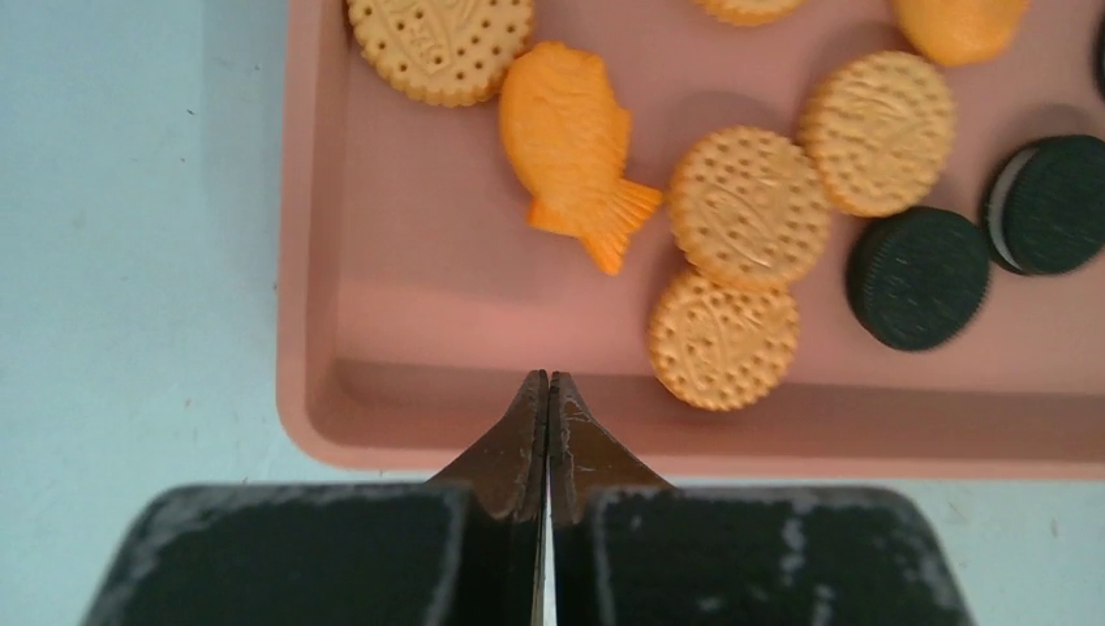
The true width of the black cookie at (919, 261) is 1.8 inches.
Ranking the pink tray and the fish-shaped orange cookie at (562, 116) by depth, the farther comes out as the pink tray.
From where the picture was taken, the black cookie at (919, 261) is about 6.9 inches away.
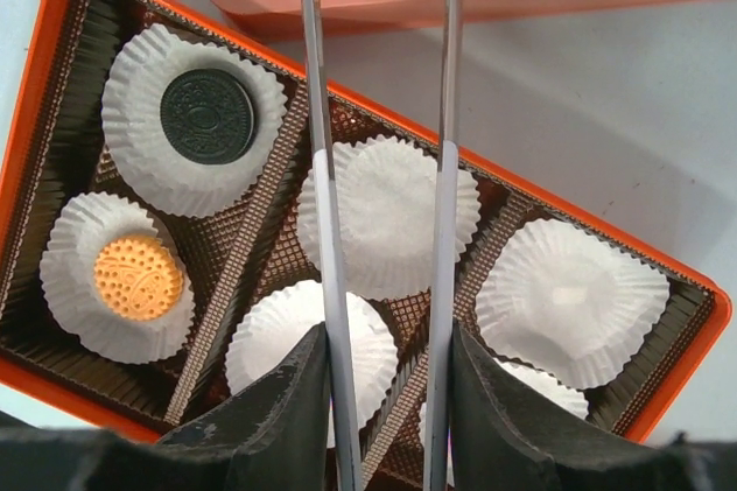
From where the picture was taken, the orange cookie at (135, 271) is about 10.6 inches away.
